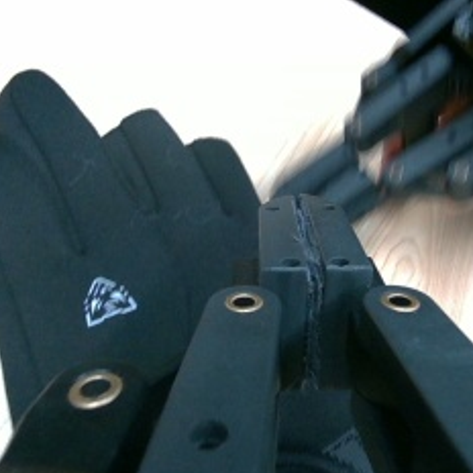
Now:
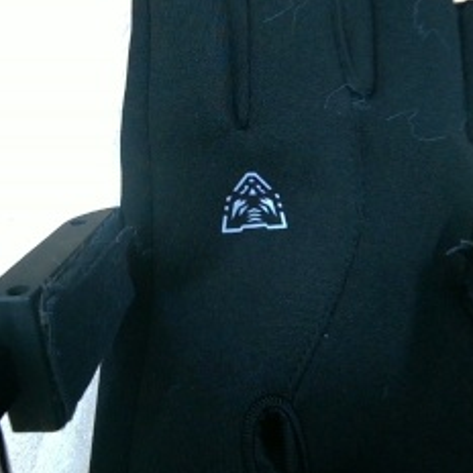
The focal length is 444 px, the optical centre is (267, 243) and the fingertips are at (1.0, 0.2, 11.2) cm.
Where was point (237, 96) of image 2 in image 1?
[70, 236]
